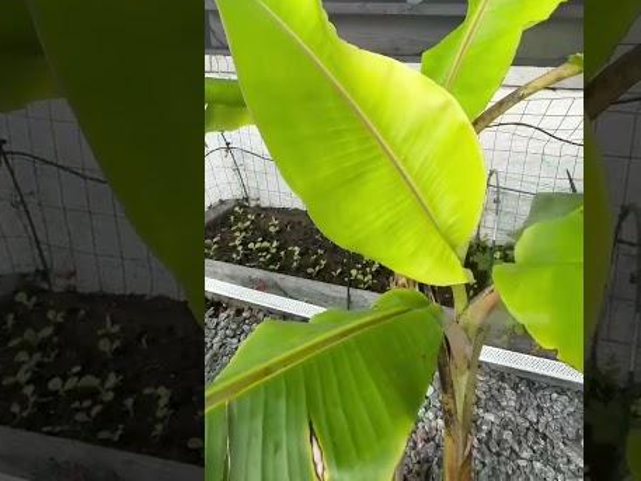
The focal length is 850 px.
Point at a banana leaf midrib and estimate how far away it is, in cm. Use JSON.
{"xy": [347, 101], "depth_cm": 165.4}
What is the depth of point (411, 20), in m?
2.047
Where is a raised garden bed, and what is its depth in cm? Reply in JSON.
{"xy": [314, 251], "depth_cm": 236.4}
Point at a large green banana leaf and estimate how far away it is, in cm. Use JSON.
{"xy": [348, 122], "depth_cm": 166.1}
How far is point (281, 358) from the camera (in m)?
1.748
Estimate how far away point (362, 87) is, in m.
1.650
